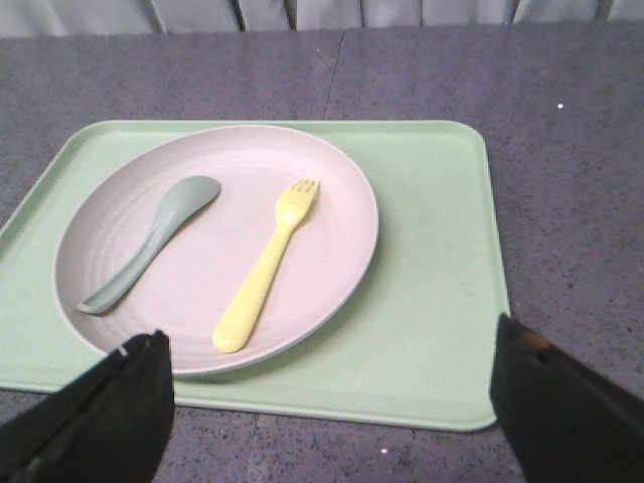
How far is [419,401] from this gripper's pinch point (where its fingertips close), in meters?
0.19

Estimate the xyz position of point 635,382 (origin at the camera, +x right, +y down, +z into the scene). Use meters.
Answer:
(0.178, 0.086, 0.281)

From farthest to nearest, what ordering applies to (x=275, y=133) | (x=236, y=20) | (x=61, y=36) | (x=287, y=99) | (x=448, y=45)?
(x=61, y=36) → (x=236, y=20) → (x=448, y=45) → (x=287, y=99) → (x=275, y=133)

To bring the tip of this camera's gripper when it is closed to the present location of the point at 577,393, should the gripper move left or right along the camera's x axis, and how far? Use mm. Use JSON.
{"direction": "right", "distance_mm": 39}

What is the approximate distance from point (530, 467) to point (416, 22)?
571 mm

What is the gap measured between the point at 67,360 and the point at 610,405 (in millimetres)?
328

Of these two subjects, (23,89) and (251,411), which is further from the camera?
(23,89)

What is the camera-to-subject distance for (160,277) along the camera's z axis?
0.36m

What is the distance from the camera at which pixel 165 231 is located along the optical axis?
0.38 meters

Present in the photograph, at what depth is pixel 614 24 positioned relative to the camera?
542mm

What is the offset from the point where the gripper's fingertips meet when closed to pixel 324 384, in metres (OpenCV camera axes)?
(0.000, 0.060, 0.179)

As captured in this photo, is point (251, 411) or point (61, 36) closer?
point (251, 411)

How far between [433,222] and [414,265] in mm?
43

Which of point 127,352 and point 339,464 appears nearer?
point 127,352

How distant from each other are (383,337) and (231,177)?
19.3cm

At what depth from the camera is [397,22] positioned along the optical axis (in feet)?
1.93

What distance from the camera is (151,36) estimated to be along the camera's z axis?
0.63 meters

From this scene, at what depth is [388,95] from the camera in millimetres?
494

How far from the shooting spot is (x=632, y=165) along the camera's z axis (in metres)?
0.40

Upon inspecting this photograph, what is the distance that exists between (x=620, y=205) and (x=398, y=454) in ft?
0.81

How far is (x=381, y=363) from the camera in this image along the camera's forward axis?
300 mm

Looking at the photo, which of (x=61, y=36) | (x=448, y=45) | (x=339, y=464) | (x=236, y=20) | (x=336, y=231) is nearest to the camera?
(x=339, y=464)

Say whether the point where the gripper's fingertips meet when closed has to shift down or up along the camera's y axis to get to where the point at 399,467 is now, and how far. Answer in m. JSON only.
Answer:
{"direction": "down", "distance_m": 0.093}

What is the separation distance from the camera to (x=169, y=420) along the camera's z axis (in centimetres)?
11.5

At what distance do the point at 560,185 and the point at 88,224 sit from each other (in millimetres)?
363

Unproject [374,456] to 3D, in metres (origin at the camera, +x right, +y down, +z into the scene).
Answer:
(0.030, 0.122, 0.268)

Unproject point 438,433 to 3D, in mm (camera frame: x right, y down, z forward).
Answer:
(65, 111, 273)
